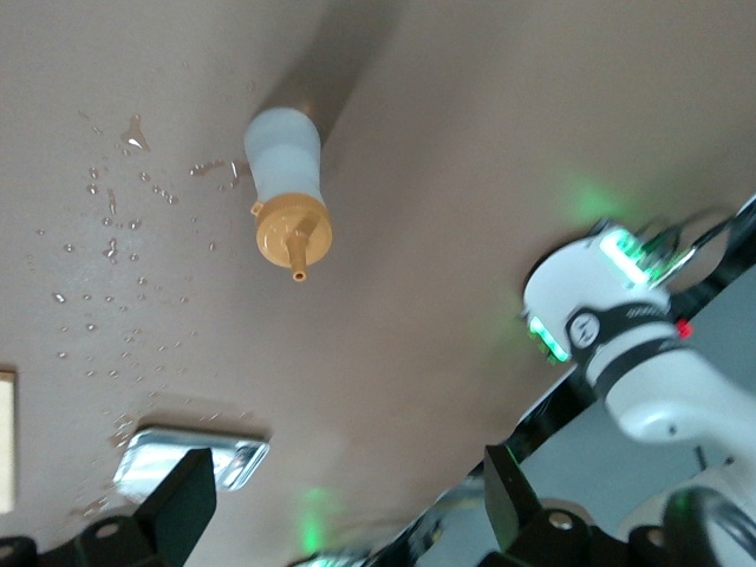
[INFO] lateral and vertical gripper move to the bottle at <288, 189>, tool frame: left 5.2cm; up 10.8cm
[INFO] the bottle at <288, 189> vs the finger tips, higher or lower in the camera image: higher
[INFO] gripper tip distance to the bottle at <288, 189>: 20.9cm
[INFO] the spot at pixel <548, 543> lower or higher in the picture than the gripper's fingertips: lower
